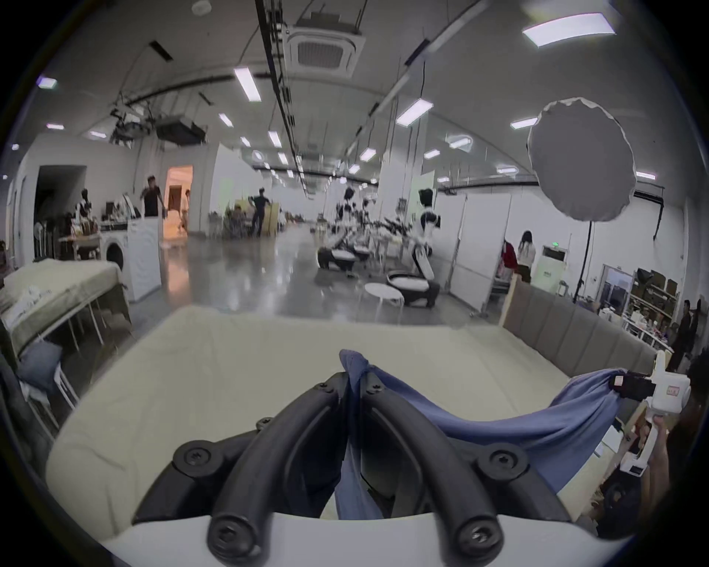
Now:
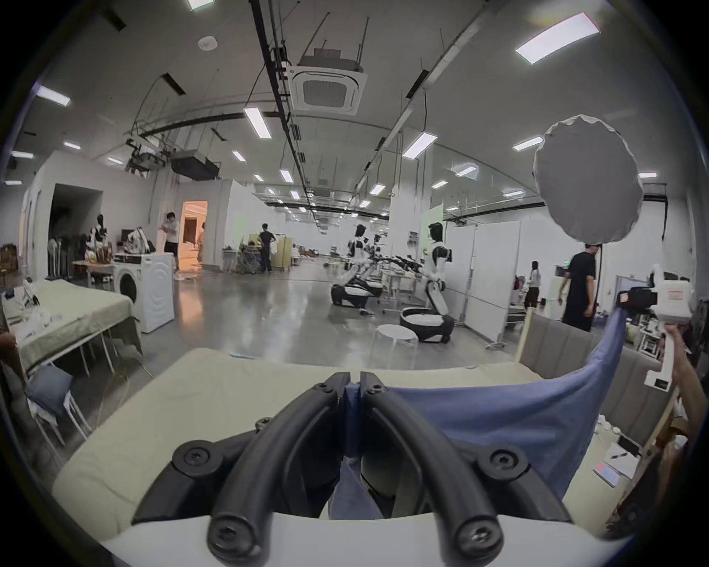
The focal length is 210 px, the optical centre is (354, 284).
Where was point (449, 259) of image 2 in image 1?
[437, 225]
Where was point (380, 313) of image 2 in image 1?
[366, 277]
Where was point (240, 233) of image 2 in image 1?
[226, 198]
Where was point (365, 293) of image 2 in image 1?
[351, 257]
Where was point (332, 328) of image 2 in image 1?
[318, 290]
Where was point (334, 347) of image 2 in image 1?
[320, 308]
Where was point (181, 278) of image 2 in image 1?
[167, 246]
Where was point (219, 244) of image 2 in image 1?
[204, 210]
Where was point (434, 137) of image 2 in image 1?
[430, 106]
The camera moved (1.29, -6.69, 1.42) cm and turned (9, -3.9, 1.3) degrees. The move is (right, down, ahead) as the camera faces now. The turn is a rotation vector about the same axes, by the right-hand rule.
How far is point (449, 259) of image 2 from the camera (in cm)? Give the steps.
Match in image 1: (437, 225)
Lens distortion: small
With the camera's turn undone = (437, 225) rotated by (-9, 3.9, -1.3) degrees = (450, 256)
Disparity in y = 256 - 259 = -3 px, too small to triangulate
Estimated depth ≈ 252.9 cm
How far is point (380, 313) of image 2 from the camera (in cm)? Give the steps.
Match in image 1: (366, 277)
Lens distortion: small
With the camera's turn undone = (366, 277) rotated by (-9, 3.9, -1.3) degrees = (381, 310)
Disparity in y = 310 - 313 = -3 px, too small to triangulate
Estimated depth ≈ 375.6 cm
